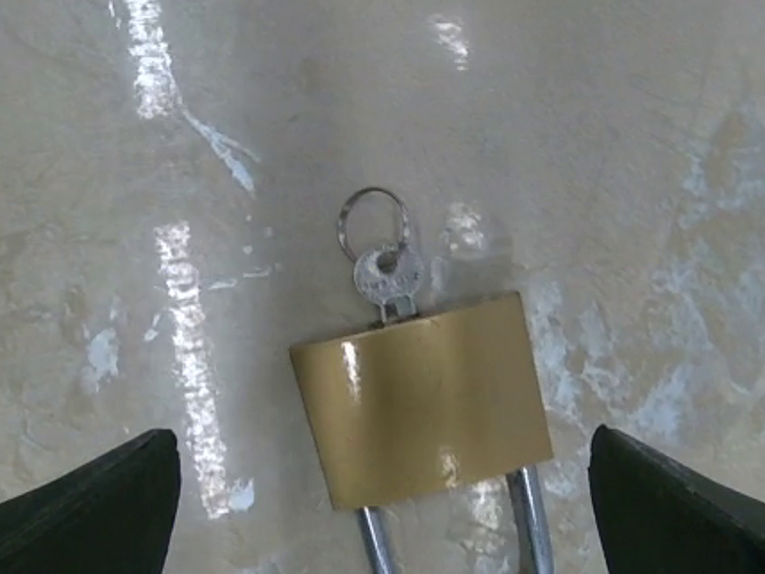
Say whether the arm needs to shift left or right to align with the brass padlock seen at <420, 403>.
right

How far forward along the gripper's pointing direction does the brass padlock seen at <420, 403> sit relative to the gripper's fingertips? In millimetres, please. Just the number.
33

